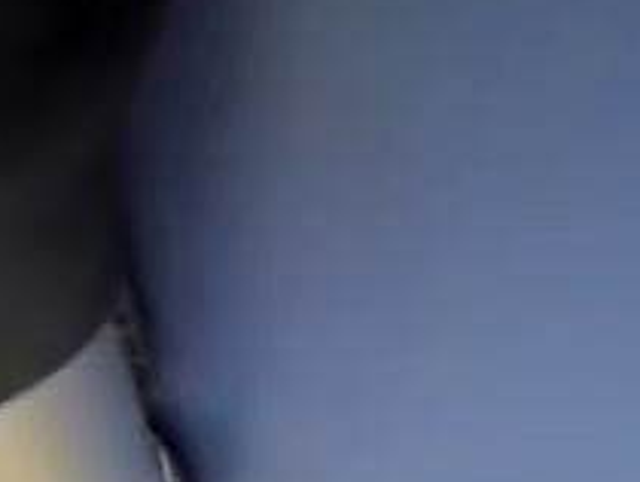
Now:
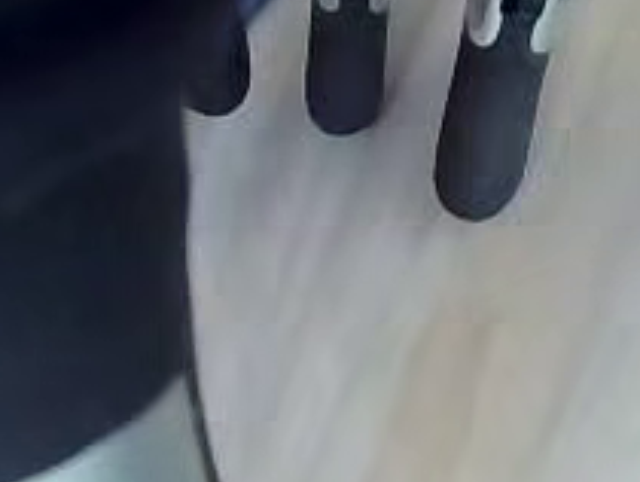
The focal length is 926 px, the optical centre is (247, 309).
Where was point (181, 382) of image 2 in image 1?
on the gripper
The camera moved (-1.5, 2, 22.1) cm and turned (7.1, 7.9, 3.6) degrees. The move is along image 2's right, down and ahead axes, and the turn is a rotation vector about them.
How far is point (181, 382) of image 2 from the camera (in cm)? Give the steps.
In image 1: it moves with the camera, so can't triangulate
Depth by eye ≈ 6.7 cm
